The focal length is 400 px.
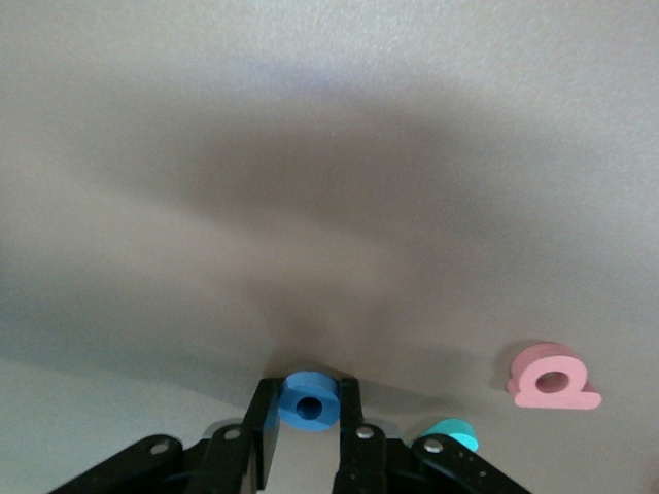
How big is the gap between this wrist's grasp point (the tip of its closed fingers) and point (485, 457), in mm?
81

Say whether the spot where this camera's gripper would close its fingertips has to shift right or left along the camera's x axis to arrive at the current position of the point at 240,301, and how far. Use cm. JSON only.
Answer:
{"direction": "left", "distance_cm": 2.2}

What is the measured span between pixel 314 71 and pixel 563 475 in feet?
0.64

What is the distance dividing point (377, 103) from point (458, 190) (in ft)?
0.12

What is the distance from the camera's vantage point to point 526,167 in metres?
0.12

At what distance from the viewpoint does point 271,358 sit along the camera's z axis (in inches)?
5.96

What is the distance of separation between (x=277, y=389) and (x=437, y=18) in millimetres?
134

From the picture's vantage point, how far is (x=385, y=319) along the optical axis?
5.62 inches

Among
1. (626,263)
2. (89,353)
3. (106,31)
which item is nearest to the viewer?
(106,31)

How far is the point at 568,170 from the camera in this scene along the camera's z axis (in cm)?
11.9

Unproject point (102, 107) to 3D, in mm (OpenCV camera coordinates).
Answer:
(-67, -42, 115)

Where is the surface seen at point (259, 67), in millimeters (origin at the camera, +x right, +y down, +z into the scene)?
(-20, -51, 110)

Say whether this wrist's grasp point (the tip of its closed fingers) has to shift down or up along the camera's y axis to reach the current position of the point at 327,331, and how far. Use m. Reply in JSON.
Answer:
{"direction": "up", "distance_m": 0.033}

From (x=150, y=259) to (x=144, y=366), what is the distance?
4.8cm

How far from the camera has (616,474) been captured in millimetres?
174

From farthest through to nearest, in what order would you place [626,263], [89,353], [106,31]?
1. [89,353]
2. [626,263]
3. [106,31]

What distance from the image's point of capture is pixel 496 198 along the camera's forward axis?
12.4 centimetres

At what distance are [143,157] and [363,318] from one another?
8.9 centimetres

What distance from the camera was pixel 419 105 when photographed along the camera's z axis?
113mm

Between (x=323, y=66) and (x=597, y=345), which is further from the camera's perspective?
(x=597, y=345)

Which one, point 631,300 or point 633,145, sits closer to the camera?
point 633,145

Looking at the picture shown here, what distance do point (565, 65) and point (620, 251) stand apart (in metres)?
0.06

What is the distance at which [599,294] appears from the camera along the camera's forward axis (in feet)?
0.45

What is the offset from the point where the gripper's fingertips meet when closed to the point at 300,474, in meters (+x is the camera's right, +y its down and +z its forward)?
(-0.004, 0.038, 0.014)

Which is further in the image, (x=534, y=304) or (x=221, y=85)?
(x=534, y=304)

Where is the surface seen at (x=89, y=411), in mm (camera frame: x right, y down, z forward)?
(-102, 67, 165)

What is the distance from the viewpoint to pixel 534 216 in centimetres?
12.6
